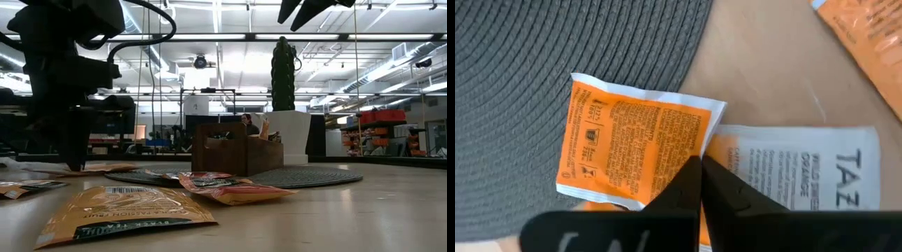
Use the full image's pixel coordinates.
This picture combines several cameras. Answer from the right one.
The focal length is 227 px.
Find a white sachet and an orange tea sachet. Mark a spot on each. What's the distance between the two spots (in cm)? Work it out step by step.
White sachet: at (804, 171), depth ≈ 10.2 cm
Orange tea sachet: at (629, 142), depth ≈ 10.8 cm
Offset across the image ≈ 8.2 cm
Depth offset = 10.8 - 10.2 = 0.6 cm
Straight-line distance = √(offset across the image² + depth offset²) = √(8.2² + 0.6²) = 8.2 cm
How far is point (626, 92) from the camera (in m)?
0.111
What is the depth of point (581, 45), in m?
0.117
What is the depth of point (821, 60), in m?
0.100
